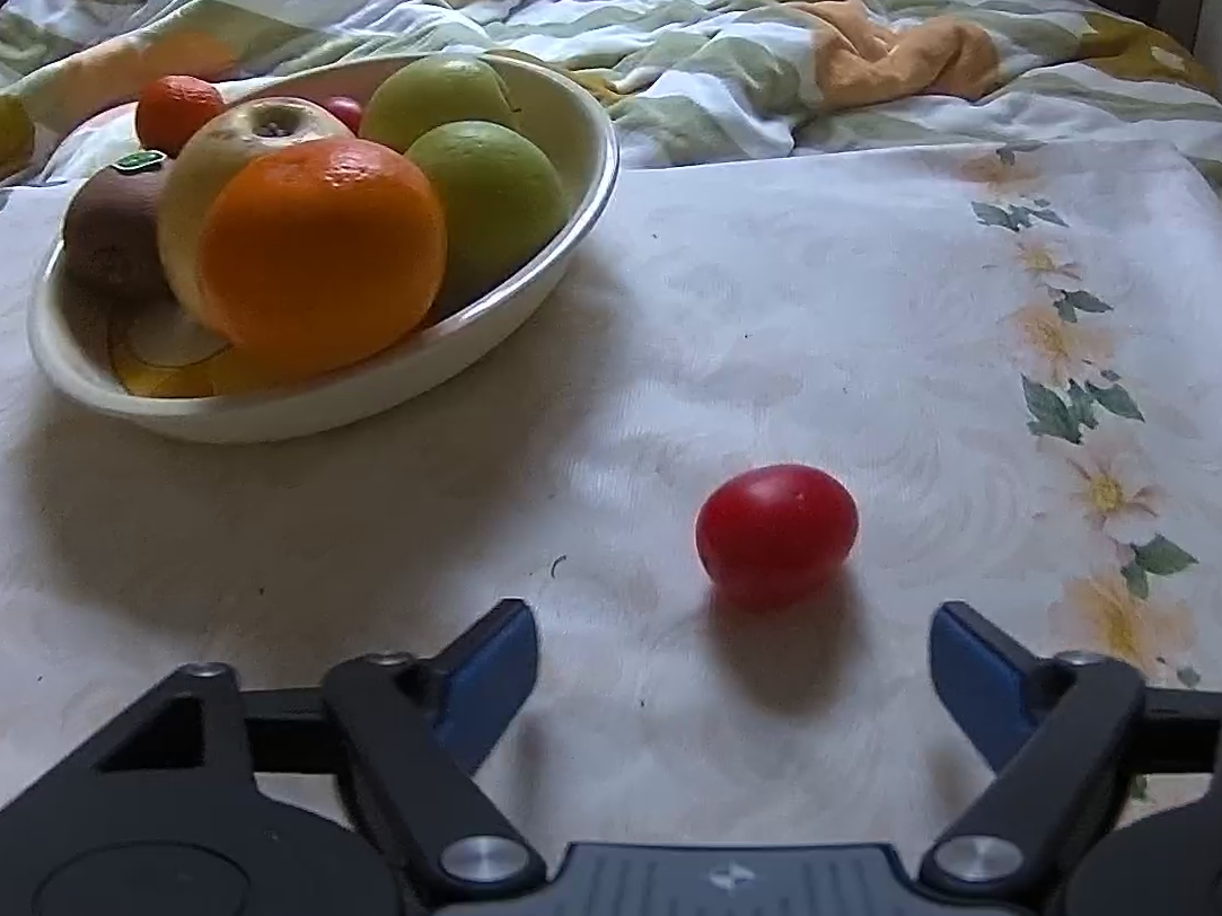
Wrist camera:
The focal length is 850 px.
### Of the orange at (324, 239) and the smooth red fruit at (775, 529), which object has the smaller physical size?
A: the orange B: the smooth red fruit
B

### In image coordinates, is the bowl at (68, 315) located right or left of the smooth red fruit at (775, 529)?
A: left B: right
A

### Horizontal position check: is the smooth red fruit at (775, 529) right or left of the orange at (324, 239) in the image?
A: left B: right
B

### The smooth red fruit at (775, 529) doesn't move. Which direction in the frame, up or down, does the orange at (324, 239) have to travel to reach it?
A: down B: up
A

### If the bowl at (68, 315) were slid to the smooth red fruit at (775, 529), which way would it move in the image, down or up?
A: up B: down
B

